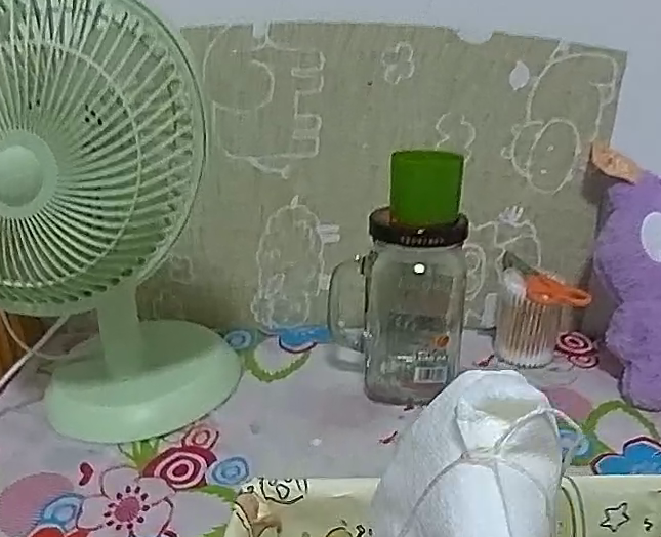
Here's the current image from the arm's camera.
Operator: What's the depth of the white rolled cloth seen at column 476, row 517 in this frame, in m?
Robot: Around 0.114 m
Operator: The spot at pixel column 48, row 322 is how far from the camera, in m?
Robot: Around 0.609 m
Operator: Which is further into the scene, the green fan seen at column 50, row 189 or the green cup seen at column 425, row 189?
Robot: The green cup
